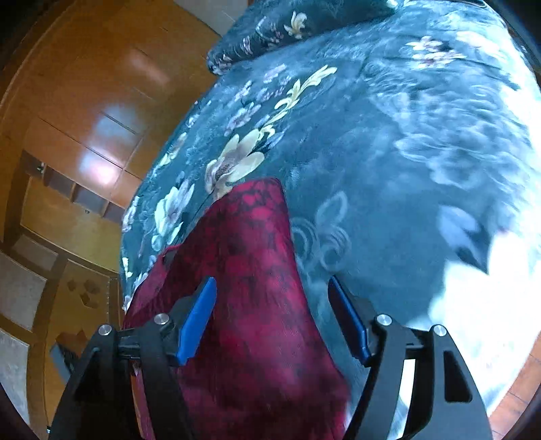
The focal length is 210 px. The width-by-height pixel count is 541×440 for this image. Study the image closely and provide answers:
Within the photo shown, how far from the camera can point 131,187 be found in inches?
67.20

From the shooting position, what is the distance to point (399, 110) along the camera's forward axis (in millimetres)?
167

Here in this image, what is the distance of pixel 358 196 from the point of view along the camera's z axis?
16.7 centimetres

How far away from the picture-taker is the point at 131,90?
131.1 cm

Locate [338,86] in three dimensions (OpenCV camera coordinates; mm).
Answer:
(102, -208, 245)

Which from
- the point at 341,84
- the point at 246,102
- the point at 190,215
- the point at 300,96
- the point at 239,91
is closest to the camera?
the point at 341,84

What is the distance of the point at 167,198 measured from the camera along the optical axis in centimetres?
50.4

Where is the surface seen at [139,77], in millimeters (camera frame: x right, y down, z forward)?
(-1250, -1422, 1293)

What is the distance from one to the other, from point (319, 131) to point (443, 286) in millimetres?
211

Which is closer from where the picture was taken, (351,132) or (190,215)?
(351,132)

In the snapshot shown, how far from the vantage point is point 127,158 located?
157.9cm

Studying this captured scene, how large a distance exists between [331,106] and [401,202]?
17.1cm

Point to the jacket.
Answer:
(250, 257)

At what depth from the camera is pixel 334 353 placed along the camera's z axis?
0.125m

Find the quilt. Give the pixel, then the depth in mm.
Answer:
[388, 135], 167 mm

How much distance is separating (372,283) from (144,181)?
108.2cm

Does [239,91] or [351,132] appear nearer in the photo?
[351,132]

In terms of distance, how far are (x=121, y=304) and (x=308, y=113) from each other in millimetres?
2807

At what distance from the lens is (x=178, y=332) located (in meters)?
0.069
